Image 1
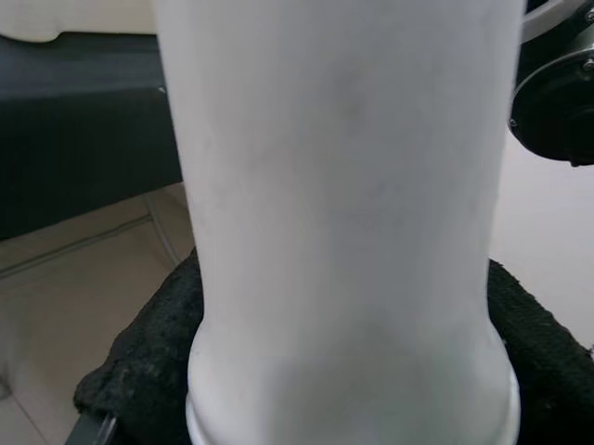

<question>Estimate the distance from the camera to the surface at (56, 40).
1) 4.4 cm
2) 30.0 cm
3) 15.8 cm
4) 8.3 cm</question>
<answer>2</answer>
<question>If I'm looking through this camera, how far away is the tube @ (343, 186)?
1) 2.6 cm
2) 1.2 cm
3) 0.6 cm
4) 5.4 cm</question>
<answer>4</answer>
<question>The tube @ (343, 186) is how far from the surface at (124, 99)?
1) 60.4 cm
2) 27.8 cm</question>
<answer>2</answer>
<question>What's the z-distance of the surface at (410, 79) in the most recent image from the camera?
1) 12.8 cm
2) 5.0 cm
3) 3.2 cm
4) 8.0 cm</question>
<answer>2</answer>
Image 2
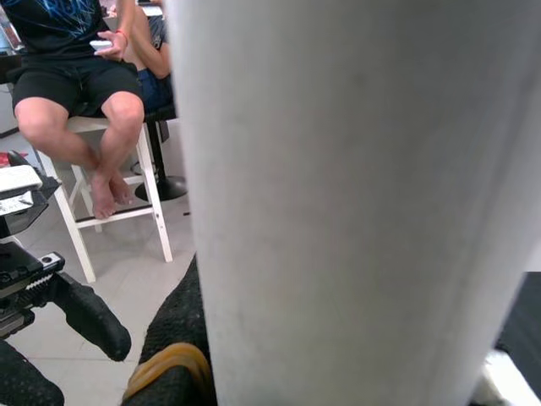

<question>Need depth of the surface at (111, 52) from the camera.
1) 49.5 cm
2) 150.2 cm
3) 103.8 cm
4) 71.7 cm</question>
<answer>3</answer>
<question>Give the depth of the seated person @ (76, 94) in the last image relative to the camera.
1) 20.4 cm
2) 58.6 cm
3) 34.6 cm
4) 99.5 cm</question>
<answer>4</answer>
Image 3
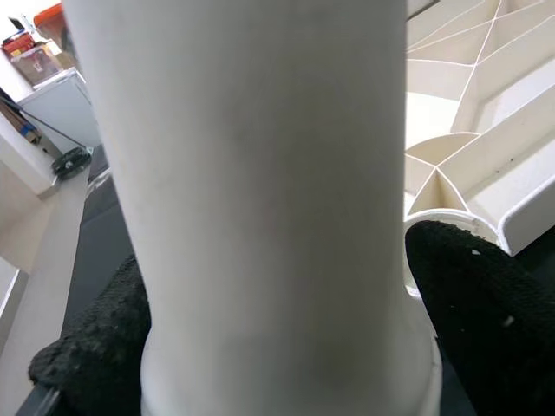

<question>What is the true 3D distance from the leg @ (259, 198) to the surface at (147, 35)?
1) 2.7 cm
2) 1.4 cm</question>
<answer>1</answer>
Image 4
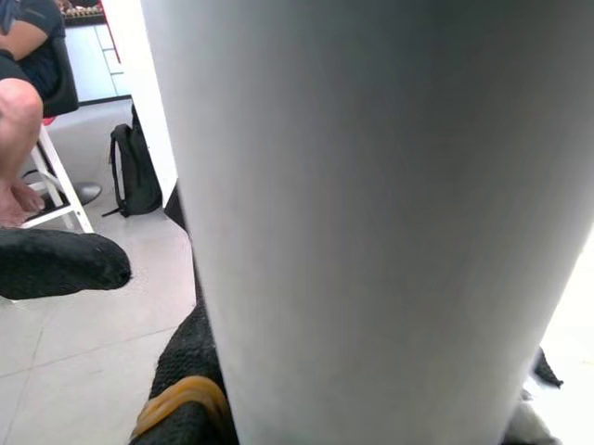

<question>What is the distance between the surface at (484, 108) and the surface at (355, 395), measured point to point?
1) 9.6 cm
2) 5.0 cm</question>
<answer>2</answer>
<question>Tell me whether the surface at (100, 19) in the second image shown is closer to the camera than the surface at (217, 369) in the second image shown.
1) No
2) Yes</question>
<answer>1</answer>
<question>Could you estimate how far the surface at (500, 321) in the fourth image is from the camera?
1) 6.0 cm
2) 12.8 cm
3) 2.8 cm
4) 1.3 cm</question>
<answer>1</answer>
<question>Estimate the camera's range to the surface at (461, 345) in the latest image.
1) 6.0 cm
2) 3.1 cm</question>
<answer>1</answer>
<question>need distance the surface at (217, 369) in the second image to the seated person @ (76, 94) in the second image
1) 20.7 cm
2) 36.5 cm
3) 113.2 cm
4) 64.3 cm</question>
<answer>3</answer>
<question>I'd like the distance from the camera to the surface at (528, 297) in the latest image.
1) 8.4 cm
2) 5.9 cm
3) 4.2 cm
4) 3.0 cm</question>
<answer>2</answer>
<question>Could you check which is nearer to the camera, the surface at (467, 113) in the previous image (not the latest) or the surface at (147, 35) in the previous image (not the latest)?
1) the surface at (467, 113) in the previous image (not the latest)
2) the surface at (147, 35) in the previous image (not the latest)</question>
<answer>2</answer>
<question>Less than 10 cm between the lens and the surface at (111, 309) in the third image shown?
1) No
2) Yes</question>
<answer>2</answer>
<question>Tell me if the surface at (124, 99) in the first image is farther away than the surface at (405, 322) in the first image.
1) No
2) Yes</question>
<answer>2</answer>
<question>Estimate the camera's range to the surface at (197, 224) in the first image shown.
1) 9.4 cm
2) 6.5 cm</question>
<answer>2</answer>
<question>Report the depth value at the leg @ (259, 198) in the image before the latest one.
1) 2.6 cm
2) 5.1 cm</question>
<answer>2</answer>
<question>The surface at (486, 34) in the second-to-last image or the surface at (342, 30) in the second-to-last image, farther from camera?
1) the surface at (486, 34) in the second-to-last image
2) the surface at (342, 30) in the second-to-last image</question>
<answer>1</answer>
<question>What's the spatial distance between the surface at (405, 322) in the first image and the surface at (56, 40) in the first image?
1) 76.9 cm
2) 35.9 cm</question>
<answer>2</answer>
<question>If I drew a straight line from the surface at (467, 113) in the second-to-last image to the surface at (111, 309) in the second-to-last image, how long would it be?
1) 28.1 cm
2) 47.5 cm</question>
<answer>1</answer>
